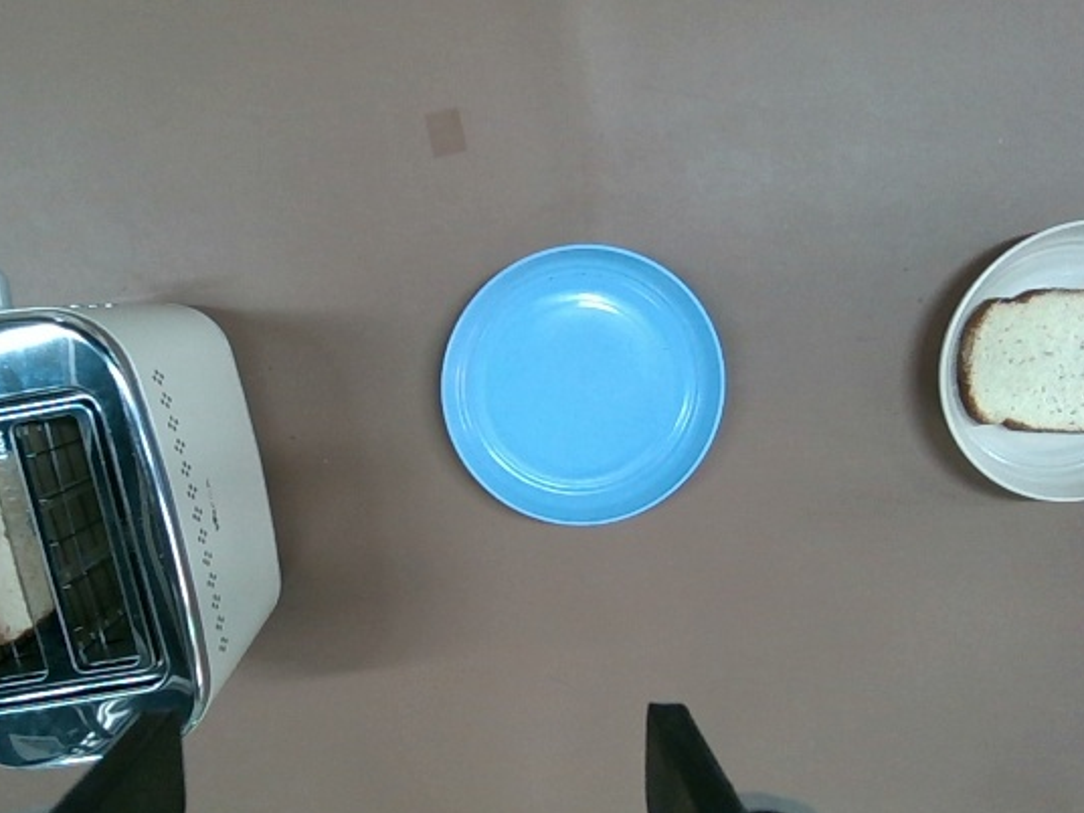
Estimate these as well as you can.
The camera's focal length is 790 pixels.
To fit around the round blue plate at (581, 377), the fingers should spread 199 mm.
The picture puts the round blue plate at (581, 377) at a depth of 565 mm.
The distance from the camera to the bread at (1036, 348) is 550 mm.
